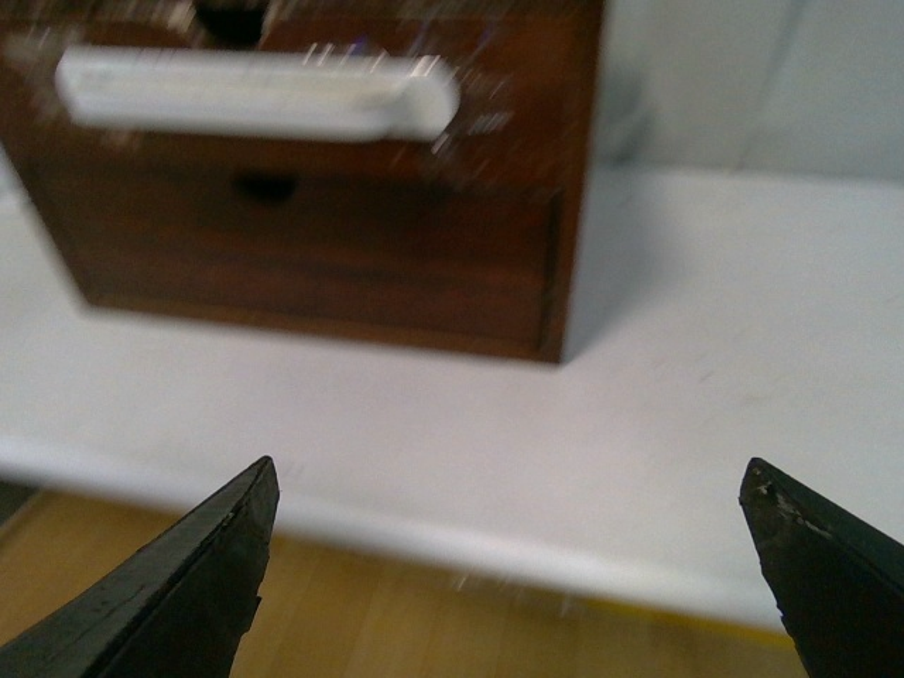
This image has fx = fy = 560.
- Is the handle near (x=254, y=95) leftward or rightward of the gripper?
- left
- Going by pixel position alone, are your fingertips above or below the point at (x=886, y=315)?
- below
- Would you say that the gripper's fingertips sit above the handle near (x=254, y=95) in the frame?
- no
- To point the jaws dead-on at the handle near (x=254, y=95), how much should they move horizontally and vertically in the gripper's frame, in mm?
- 95 millimetres left and 42 millimetres up
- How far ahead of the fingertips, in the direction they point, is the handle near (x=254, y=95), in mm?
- 190 millimetres
